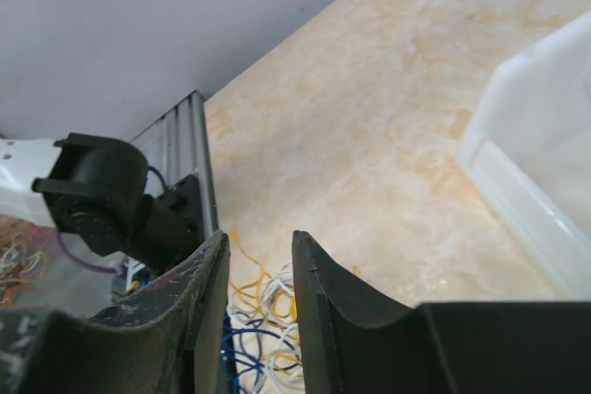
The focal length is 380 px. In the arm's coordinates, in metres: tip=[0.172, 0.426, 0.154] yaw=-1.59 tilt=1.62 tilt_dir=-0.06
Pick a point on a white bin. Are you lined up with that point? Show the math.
White bin: pixel (552, 151)
Spot straight below the gripper: (386, 350)
Gap right in the picture ≈ 0.136 m
Gap up in the picture ≈ 0.093 m
Picture right, in the arm's axes = (cos(yaw), sin(yaw)) = (cos(-1.59), sin(-1.59)) = (-0.019, -1.000)
Picture up, in the arm's axes = (-sin(yaw), cos(yaw)) = (1.000, -0.019)
Move = gap right * picture right + gap up * picture up = 0.136 * (-0.019, -1.000) + 0.093 * (1.000, -0.019) = (0.090, -0.138) m
Goal = tip + move = (0.172, 0.426) + (0.090, -0.138) = (0.262, 0.288) m
Length of the move = sqrt(0.090^2 + (-0.138)^2) = 0.165 m
Lined up (within 0.02 m)? 0.165 >= 0.02, so no
